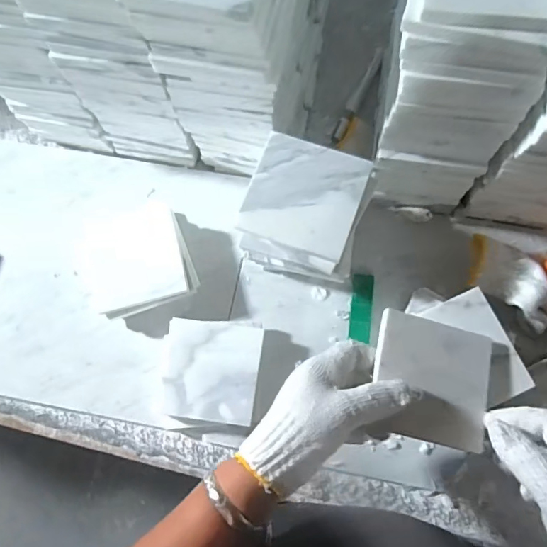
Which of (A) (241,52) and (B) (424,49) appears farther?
(A) (241,52)

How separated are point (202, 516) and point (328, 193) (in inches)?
10.94

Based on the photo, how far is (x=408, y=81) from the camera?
1.127 feet

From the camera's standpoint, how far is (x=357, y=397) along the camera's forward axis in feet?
1.12

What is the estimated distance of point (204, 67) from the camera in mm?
399

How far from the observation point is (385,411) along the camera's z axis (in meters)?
0.35

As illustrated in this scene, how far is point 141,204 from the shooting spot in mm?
572

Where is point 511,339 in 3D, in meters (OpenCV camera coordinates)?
(0.218, 0.060, 0.410)

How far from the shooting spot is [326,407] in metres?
0.34

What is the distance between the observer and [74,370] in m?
0.53

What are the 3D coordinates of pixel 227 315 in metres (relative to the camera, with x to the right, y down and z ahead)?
(-0.051, 0.049, 0.527)

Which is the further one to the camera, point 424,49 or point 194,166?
point 194,166

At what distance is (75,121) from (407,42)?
389 millimetres

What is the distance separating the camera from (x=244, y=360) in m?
0.48

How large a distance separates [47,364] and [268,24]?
1.406ft

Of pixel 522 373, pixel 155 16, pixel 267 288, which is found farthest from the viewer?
pixel 267 288

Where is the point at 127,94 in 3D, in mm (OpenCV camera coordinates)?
(-141, -174, 463)

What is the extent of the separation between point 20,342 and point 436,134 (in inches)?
19.68

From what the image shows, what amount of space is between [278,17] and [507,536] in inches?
21.21

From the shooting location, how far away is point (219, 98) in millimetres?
440

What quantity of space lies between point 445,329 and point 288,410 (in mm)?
158

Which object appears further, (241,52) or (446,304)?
(446,304)

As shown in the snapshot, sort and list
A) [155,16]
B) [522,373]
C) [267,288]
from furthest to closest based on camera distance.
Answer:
1. [267,288]
2. [522,373]
3. [155,16]
